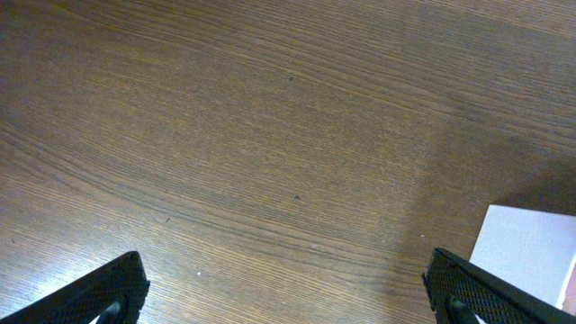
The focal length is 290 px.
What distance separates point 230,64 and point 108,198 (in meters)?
0.18

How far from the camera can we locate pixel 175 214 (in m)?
0.28

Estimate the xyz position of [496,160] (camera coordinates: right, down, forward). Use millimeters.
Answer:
(191, -2, 267)

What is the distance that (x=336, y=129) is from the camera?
278 millimetres

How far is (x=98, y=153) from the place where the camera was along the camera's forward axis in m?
0.29

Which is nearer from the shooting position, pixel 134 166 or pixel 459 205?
pixel 459 205

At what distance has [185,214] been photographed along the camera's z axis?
28.3cm

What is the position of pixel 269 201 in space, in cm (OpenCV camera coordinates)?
(-1.8, 3.7, 27.8)

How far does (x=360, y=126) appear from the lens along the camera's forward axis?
0.28 metres

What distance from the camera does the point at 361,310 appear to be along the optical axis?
26.7cm

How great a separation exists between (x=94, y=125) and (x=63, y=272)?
14.9cm

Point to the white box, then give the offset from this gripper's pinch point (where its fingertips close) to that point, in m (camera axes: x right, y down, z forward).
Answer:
(531, 256), offset (0.167, 0.031, 0.102)

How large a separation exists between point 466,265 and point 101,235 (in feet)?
1.04

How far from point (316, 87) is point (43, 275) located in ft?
1.08

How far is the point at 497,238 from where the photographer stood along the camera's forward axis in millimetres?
236

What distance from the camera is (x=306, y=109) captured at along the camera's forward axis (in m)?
0.28

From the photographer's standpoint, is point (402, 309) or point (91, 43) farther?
point (91, 43)
